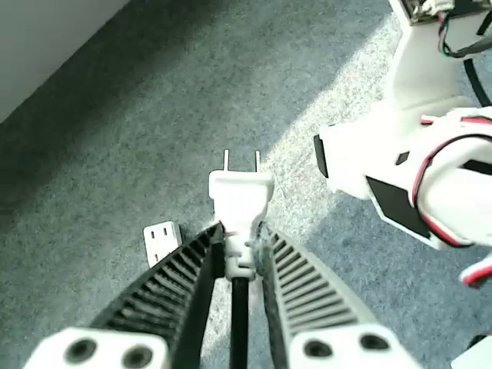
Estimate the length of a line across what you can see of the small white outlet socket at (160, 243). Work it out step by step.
True size ~ 3.3 cm
Edge pixels: (145, 247), (181, 239)
Size in pixels = sqrt((181 - 145)**2 + (247 - 239)**2) = 37 px
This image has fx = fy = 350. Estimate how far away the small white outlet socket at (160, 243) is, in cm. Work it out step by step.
Depth = focal length * true size / size in pixels = 350 * 3.3 / 37 = 31.2 cm
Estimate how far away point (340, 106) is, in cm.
36.1
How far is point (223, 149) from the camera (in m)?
0.362
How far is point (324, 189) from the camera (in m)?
0.337
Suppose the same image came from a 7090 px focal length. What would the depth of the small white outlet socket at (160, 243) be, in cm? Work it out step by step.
Depth = focal length * true size / size in pixels = 7090 * 3.3 / 37 = 632.4 cm
